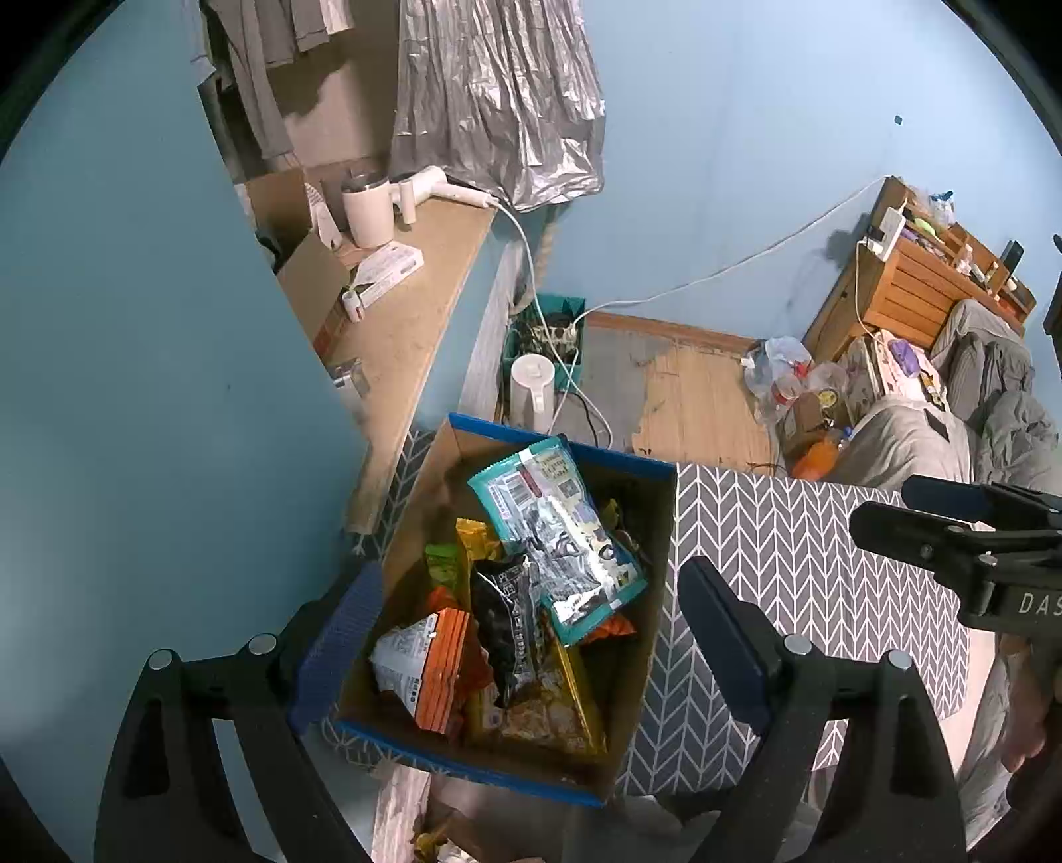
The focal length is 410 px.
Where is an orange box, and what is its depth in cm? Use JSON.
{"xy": [437, 671], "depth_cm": 22.1}
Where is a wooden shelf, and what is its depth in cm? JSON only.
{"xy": [411, 319], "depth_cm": 54.4}
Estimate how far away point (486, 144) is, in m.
0.706
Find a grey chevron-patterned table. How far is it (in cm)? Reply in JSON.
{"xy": [796, 551], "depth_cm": 40.2}
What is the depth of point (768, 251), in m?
1.061
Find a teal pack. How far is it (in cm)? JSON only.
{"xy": [564, 532], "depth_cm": 30.8}
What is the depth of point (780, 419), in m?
1.232
